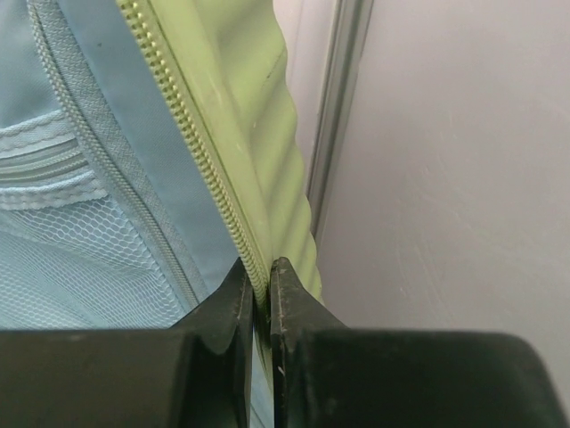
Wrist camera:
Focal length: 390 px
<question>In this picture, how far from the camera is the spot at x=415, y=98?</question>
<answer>around 0.339 m</answer>
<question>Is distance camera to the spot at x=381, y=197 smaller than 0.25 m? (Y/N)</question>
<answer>N</answer>
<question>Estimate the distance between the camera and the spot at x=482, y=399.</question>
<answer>around 0.030 m</answer>
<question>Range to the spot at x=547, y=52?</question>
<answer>around 0.206 m</answer>
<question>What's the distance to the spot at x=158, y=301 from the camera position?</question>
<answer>around 0.175 m</answer>
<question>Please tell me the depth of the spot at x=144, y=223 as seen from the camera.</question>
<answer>around 0.145 m</answer>
